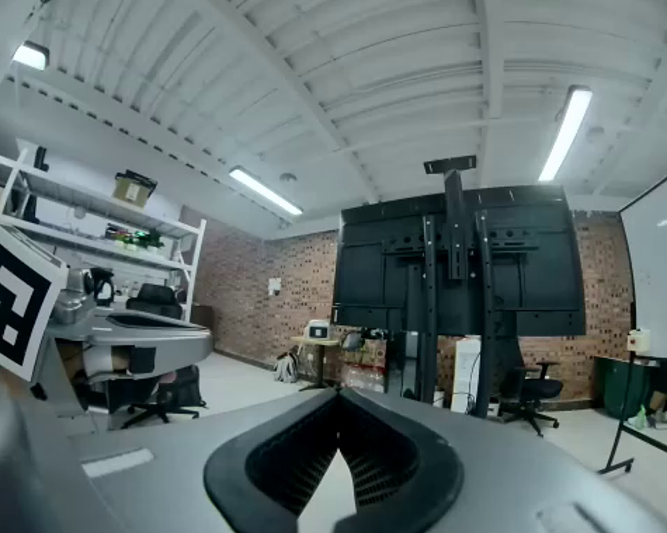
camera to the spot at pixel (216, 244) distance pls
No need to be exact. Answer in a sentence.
It's 5.1 m away.
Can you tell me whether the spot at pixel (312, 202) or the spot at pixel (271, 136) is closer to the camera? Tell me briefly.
Looks like the spot at pixel (271, 136).
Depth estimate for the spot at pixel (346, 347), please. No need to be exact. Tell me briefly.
2.4 m or so.
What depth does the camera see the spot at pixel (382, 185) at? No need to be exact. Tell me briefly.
About 2.9 m from the camera.
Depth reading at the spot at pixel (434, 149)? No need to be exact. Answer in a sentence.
The spot at pixel (434, 149) sits about 2.1 m away.
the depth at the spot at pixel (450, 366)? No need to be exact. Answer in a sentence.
I'd estimate 2.2 m.
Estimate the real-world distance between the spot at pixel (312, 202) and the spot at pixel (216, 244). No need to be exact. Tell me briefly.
Approximately 3.2 m.
